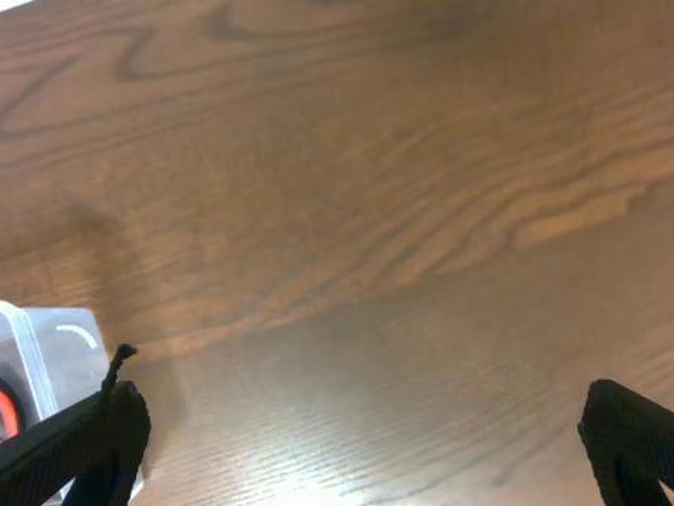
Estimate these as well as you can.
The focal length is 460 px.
Range to point (649, 180)?
Answer:
Looks like 0.364 m.
Order point (333, 108) and point (604, 398) by distance to the camera: which is closest?
Answer:
Point (604, 398), I think.
Find the depth of point (528, 173).
Answer:
The depth is 0.375 m.
